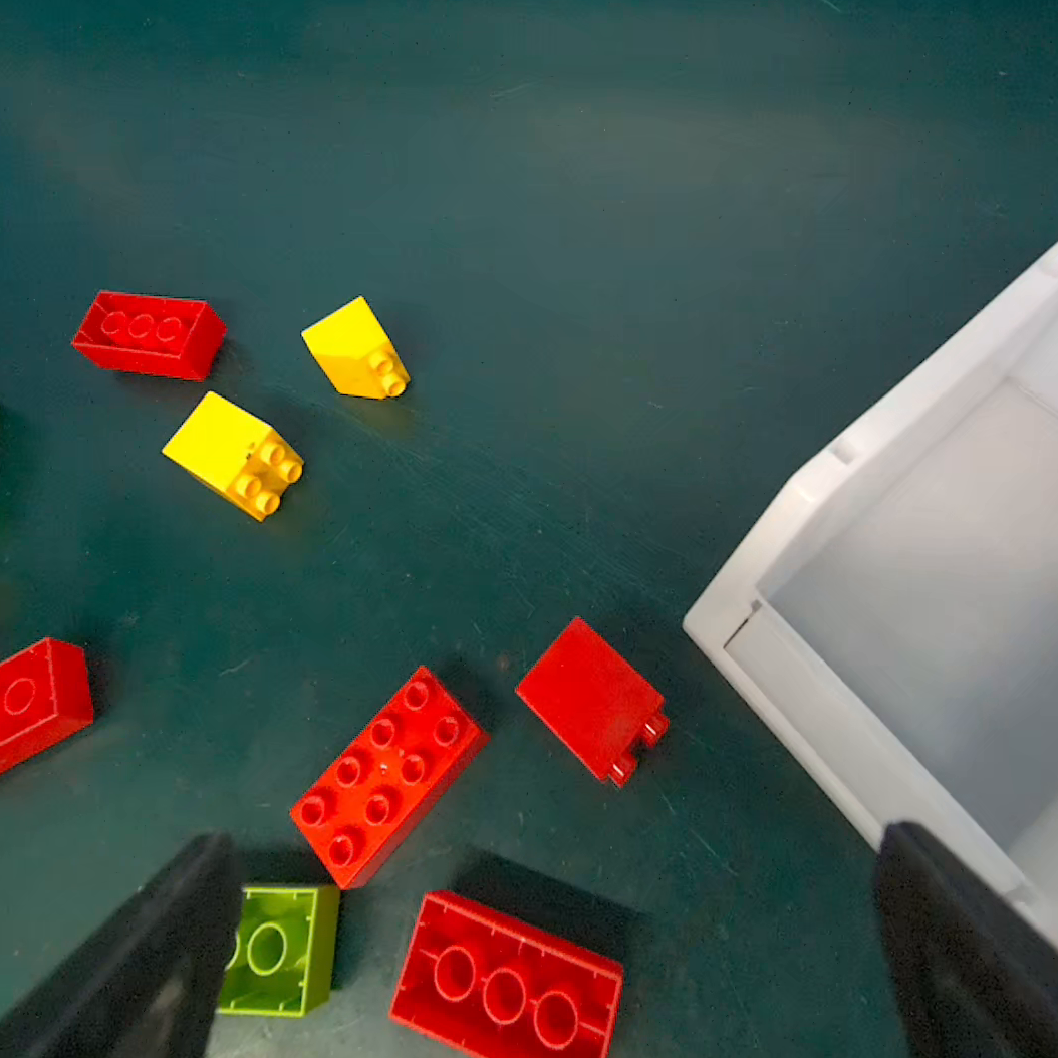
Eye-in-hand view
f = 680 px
The real width of the red lego at x=423, y=740 is roughly 1.3 in.
Judging by eye, the red lego at x=423, y=740 is 9.3 in from the camera.
